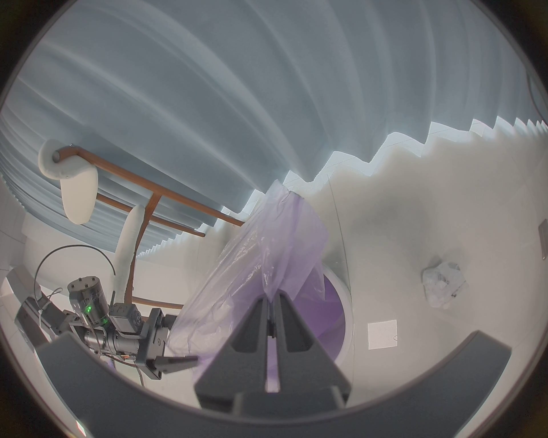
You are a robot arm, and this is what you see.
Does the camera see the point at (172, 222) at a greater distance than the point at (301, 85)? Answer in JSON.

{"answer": true}

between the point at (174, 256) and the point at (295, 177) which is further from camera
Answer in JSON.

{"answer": "point at (174, 256)"}

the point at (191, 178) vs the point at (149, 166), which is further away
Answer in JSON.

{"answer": "point at (191, 178)"}

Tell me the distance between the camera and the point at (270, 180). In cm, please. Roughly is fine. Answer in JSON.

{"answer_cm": 53}

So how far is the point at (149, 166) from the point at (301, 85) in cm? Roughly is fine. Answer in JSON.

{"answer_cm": 51}

